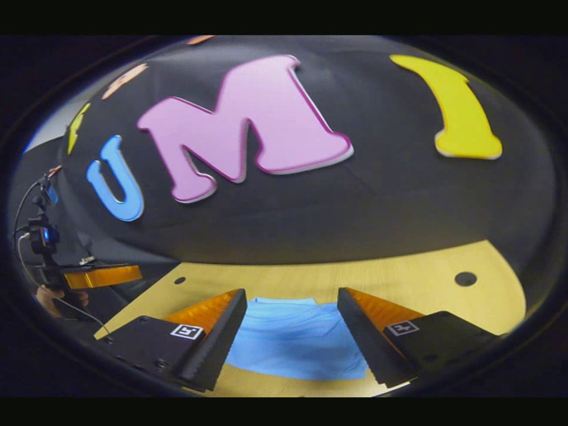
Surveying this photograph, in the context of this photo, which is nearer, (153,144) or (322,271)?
(153,144)

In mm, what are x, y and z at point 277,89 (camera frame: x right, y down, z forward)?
(-12, -232, 248)

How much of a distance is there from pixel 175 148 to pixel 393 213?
1.652 ft

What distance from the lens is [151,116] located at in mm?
289

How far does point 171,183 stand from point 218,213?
15.1cm

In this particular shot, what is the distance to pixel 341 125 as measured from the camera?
0.268 m

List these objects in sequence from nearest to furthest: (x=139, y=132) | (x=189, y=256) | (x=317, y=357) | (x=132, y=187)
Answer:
(x=317, y=357), (x=139, y=132), (x=132, y=187), (x=189, y=256)

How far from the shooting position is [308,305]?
15.34 inches

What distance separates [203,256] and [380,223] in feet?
1.821

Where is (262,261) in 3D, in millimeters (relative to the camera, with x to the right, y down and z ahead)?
(-67, 171, 563)

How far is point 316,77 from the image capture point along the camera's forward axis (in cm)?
22.3

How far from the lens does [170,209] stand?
1.517 feet

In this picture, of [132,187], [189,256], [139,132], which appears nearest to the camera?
[139,132]

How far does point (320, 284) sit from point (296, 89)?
511 mm

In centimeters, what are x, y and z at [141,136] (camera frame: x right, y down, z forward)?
(-34.8, -21.3, 32.5)

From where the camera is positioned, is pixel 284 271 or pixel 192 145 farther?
pixel 284 271

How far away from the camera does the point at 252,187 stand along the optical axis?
1.262 ft

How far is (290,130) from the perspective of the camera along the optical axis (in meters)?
0.293

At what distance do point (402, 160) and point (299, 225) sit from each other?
0.905ft

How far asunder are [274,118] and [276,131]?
0.026m

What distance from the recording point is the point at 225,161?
350mm

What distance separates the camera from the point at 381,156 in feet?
0.934

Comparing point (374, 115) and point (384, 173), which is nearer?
point (374, 115)
